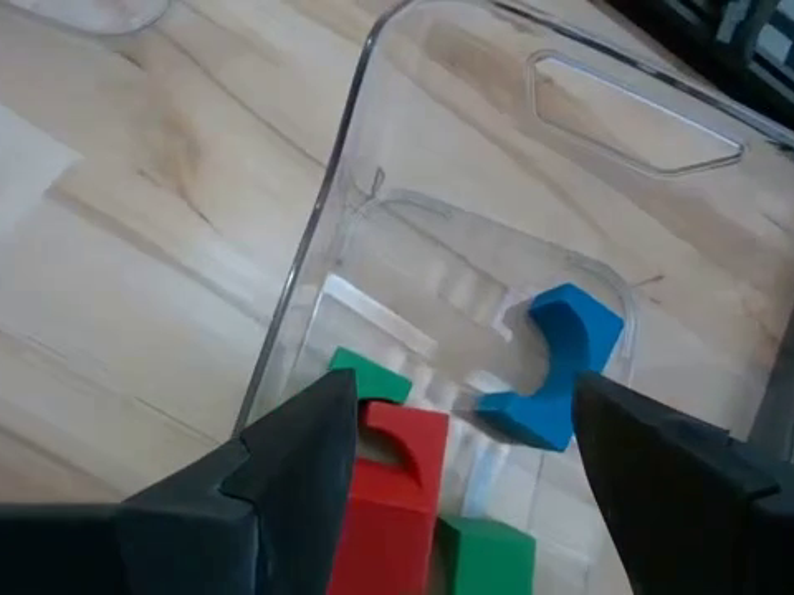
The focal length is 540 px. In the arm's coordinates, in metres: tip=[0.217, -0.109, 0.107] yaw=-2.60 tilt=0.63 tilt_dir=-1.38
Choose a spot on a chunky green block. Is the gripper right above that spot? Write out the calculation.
Chunky green block: at (384, 385)
Where the gripper would land: (396, 404)
Offset right in the image: about -0.004 m
Offset up in the image: about 0.007 m
Image right, in the arm's axes = (cos(yaw), sin(yaw)) = (cos(-2.60), sin(-2.60)) = (-0.857, -0.516)
Image up, in the arm's axes = (-sin(yaw), cos(yaw)) = (0.516, -0.857)
Move = offset right * image right + offset up * image up = -0.004 * (-0.857, -0.516) + 0.007 * (0.516, -0.857) = (0.007, -0.004) m
Target = tip + move = (0.217, -0.109) + (0.007, -0.004) = (0.224, -0.113) m
Distance to move = sqrt(0.007^2 + (-0.004)^2) = 0.008 m
Lined up (within 0.02 m)? 0.008 < 0.02, so yes
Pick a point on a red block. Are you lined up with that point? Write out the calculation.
Red block: at (391, 509)
Where the gripper would land: (396, 404)
Offset right in the image: about -0.003 m
Offset up in the image: about -0.033 m
Image right, in the arm's axes = (cos(yaw), sin(yaw)) = (cos(-2.60), sin(-2.60)) = (-0.857, -0.516)
Image up, in the arm's axes = (-sin(yaw), cos(yaw)) = (0.516, -0.857)
Move = offset right * image right + offset up * image up = -0.003 * (-0.857, -0.516) + (-0.033) * (0.516, -0.857) = (-0.014, 0.030) m
Target = tip + move = (0.217, -0.109) + (-0.014, 0.030) = (0.203, -0.079) m
Distance to move = sqrt((-0.014)^2 + 0.030^2) = 0.033 m
Lined up (within 0.02 m)? 0.033 >= 0.02, so no
